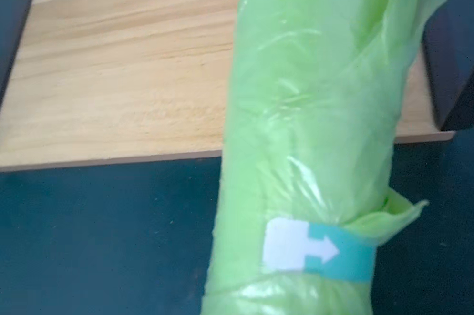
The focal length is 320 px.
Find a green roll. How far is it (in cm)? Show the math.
Position in the image: (333, 15)
Edges: (222, 166), (388, 187)
Apparent size = sqrt((388 - 222)**2 + (187 - 166)**2) = 167 px
True size ~ 4.3 cm
Depth = focal length * true size / apparent size = 320 * 4.3 / 167 = 8.2 cm
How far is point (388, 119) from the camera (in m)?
0.084
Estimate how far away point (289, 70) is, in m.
0.084
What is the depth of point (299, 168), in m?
0.075
